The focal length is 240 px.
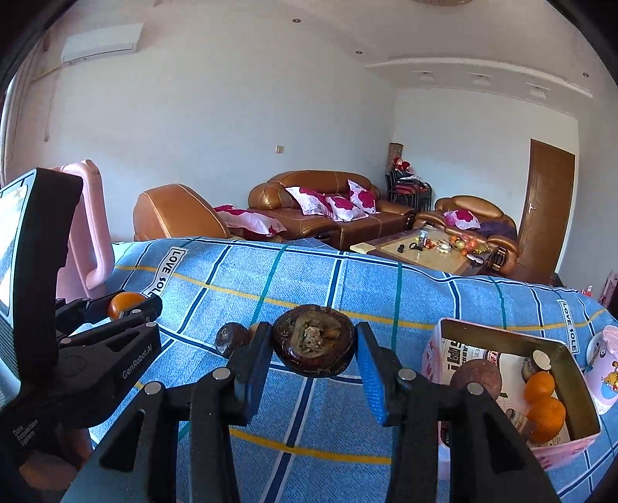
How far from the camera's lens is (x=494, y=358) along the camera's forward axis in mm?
199

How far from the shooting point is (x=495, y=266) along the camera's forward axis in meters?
2.33

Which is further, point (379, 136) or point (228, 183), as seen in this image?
point (379, 136)

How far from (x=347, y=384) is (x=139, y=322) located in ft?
0.57

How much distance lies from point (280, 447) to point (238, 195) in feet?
8.18

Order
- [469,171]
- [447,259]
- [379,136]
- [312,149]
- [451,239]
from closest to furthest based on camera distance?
[447,259] → [451,239] → [312,149] → [469,171] → [379,136]

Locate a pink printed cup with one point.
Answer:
(604, 364)

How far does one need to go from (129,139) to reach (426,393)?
2.35 metres

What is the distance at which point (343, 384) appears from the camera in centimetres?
19.5

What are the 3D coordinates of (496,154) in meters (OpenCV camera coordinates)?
(3.012, -1.814, 2.651)

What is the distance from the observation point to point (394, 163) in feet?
11.85

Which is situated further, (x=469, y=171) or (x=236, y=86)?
(x=469, y=171)

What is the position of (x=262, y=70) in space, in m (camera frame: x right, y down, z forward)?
(-0.542, -2.149, 1.904)

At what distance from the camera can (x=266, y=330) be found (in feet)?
0.34

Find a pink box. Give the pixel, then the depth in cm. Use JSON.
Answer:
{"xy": [501, 337], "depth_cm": 19.2}

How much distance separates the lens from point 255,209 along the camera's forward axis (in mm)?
2338

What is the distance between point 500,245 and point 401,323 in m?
3.04

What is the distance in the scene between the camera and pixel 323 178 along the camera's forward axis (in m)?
2.75

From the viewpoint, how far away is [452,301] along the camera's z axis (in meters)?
0.25

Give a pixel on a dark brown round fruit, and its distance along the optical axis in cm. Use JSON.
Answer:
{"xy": [313, 340], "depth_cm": 10.2}
